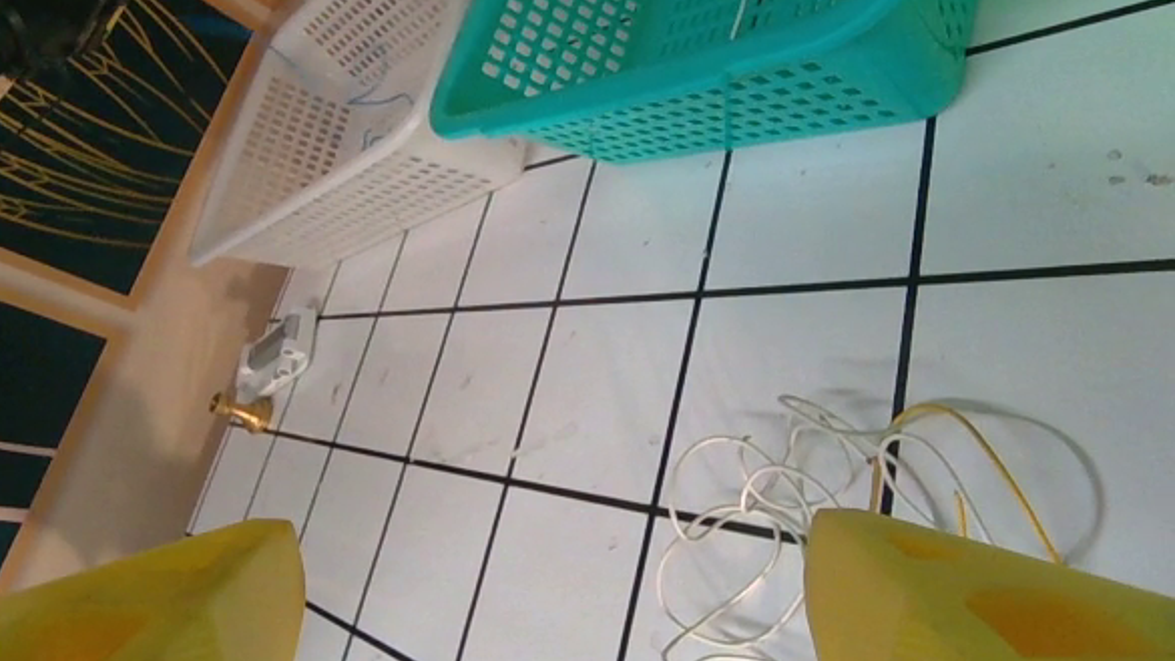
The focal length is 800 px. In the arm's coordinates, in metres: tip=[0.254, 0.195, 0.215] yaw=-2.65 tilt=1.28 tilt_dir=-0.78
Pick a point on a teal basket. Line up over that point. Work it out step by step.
Teal basket: at (597, 49)
Spot straight below the gripper: below the picture
Error right in the picture ≈ -0.105 m
Error up in the picture ≈ 0.359 m
Picture right, in the arm's axes = (cos(yaw), sin(yaw)) = (cos(-2.65), sin(-2.65)) = (-0.882, -0.472)
Picture up, in the arm's axes = (-sin(yaw), cos(yaw)) = (0.472, -0.882)
Move = error right · picture right + error up · picture up = -0.105 · (-0.882, -0.472) + 0.359 · (0.472, -0.882) = (0.262, -0.267) m
Goal = tip + move = (0.254, 0.195) + (0.262, -0.267) = (0.516, -0.072) m
Length of the move = √(0.262² + (-0.267)²) = 0.374 m
Lined up before the move (within 0.02 m)? 0.374 ≥ 0.02, so no
